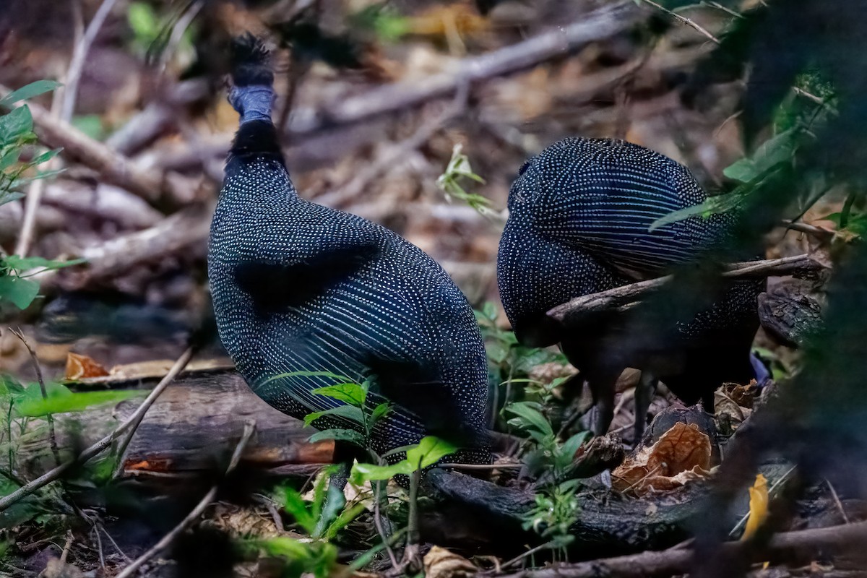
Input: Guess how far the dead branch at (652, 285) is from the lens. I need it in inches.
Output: 41.6
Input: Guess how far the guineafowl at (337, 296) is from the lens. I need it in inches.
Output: 46.4
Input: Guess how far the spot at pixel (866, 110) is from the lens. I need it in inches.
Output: 29.8
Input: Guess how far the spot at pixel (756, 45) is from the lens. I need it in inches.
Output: 31.3
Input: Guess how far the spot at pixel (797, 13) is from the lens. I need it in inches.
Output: 30.5
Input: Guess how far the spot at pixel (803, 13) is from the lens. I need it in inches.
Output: 30.5
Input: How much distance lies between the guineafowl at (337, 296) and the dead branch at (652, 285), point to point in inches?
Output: 11.4
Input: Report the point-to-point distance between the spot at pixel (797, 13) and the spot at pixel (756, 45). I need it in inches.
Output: 1.2
